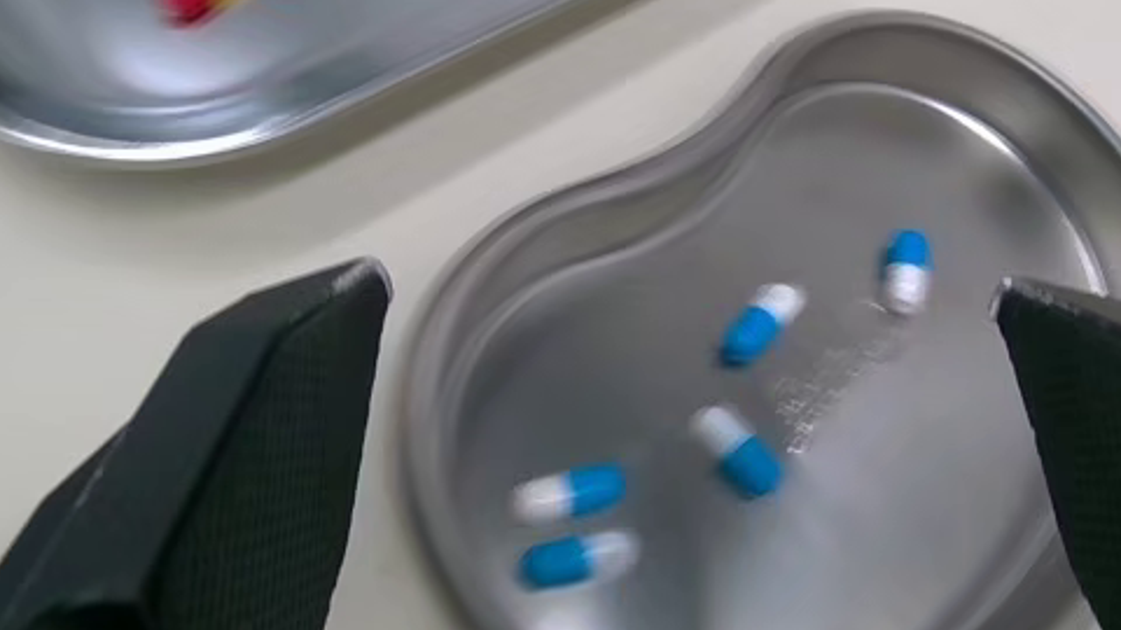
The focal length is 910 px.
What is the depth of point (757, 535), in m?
0.170
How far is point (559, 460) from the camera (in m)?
0.167
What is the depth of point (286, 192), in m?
0.183
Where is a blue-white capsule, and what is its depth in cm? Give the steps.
Pixel: (778, 304)
Edge pixels: (724, 362), (791, 287)
Size in pixels = √((791 - 724)² + (362 - 287)²) = 101 px
True size ≈ 2.1 cm
Distance = focal length × true size / size in pixels = 910 × 2.1 / 101 = 18.9 cm
